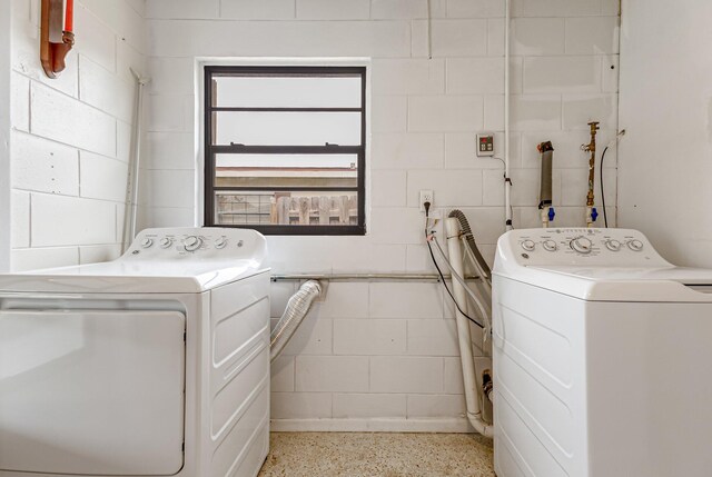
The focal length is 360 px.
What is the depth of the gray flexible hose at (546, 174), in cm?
177.6
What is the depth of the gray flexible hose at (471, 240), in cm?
176.7
